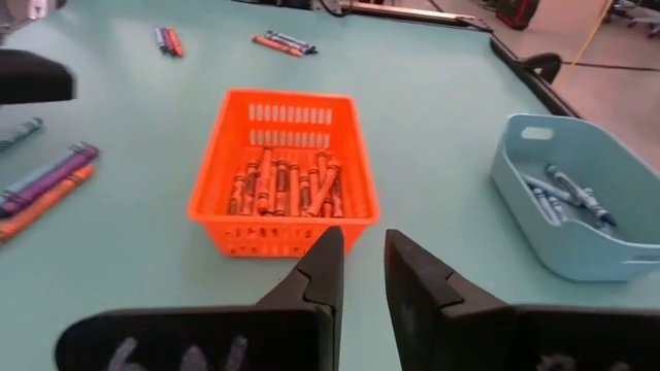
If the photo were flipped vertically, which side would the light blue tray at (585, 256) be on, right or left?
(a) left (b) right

b

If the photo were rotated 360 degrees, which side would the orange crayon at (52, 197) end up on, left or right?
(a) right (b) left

b

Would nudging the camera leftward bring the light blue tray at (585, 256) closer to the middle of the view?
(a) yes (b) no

b

